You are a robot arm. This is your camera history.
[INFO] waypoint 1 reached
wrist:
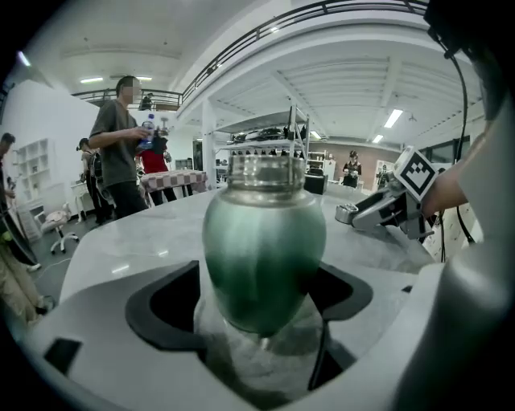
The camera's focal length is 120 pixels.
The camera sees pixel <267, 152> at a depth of 7.9 feet.
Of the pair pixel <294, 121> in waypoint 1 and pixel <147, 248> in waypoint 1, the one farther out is pixel <294, 121> in waypoint 1.
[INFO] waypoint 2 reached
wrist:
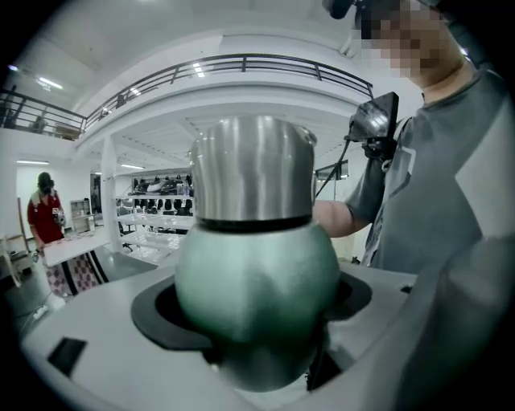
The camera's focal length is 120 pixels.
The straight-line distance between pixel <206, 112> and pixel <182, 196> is 4.2 feet.
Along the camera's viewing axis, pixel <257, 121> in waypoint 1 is 6.0 feet out.
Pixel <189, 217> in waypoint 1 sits 0.8 feet from the camera.
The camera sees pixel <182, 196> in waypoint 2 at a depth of 4.9 feet.
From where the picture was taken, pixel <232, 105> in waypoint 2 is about 4.4 feet away.
